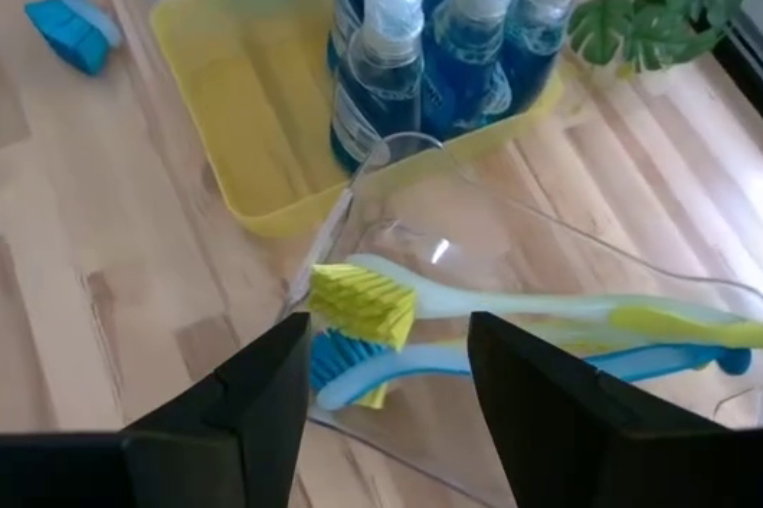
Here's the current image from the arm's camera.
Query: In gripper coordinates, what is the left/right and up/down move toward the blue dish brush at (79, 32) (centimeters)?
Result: 22.6 cm to the left, 8.8 cm up
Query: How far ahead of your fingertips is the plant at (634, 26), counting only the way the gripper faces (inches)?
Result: 11.8 in
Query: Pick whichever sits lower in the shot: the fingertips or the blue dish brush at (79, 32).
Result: the fingertips
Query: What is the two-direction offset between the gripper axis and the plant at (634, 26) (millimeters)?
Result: 205 mm to the right, 91 mm up
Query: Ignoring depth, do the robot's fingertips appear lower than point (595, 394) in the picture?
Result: no
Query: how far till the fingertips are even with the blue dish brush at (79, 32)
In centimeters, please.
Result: 30.3 cm
